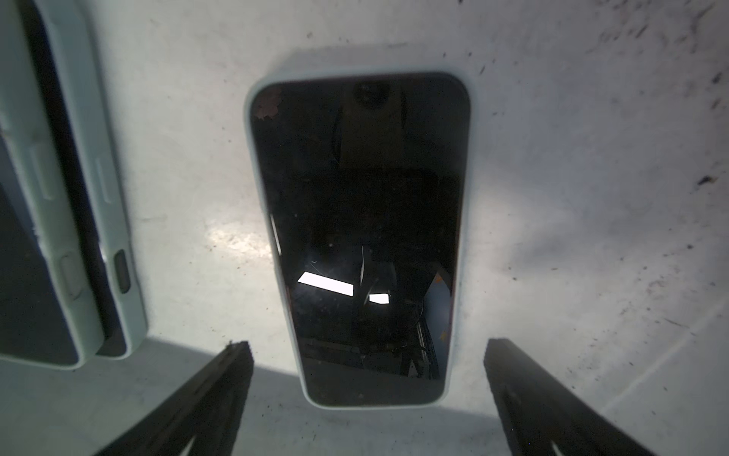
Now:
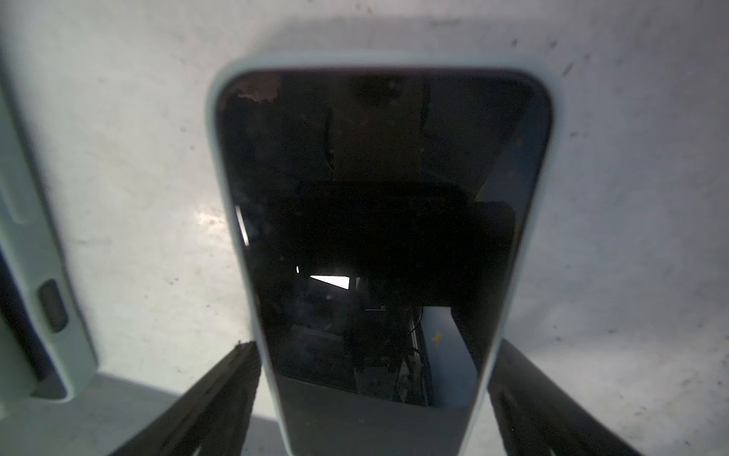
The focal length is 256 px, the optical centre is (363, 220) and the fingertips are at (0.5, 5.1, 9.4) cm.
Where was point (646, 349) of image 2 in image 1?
[585, 282]
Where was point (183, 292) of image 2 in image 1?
[219, 257]
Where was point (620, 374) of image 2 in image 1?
[569, 307]
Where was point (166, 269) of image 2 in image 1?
[207, 238]
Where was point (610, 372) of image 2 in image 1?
[561, 306]
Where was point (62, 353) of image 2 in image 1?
[126, 312]
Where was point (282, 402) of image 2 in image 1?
[302, 359]
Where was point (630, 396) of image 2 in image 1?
[582, 328]
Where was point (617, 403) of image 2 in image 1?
[573, 336]
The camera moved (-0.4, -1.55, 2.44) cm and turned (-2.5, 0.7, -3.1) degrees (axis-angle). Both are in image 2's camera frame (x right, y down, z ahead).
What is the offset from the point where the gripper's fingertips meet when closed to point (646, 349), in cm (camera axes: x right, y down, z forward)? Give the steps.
In image 1: (585, 282)
Lens distortion: small
Without the rotation = (585, 282) rotated by (2.5, -0.7, 3.1) degrees = (574, 281)
Disparity in x = 574 - 646 = -72 px
Pixels from centre = 574 - 363 = 211 px
Depth = (focal length * move right - pixels from centre * move ahead) / disparity = (256 * (-0.4) - 211 * 2.44) / (-72) = (-102.4 - 514.84) / (-72) = -617.24 / (-72) = 8.6 cm
Right of the camera ~ 9.5 cm
Down from the camera ~ 4.1 cm
Offset = (right, down, depth) - fingertips = (9.5, 4.1, 8.6) - (0.5, 5.1, 9.4) = (9.0, -1.0, -0.8) cm
Between the fingers? no
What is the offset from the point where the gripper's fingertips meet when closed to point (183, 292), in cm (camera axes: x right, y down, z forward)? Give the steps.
In image 1: (219, 257)
Lens distortion: small
Without the rotation = (219, 257) rotated by (2.5, -0.7, 3.1) degrees = (214, 238)
Disparity in y = 238 - 292 = -54 px
Pixels from centre = 238 - 220 = 18 px
Depth = (focal length * move down - pixels from centre * move ahead) / disparity = (256 * (-1.55) - 18 * 2.44) / (-54) = (-396.8 - 43.92) / (-54) = -440.72 / (-54) = 8.2 cm
Right of the camera ~ -5.7 cm
Down from the camera ~ 2.1 cm
Offset = (right, down, depth) - fingertips = (-5.7, 2.1, 8.2) - (0.5, 5.1, 9.4) = (-6.2, -3.0, -1.2) cm
Between the fingers? no
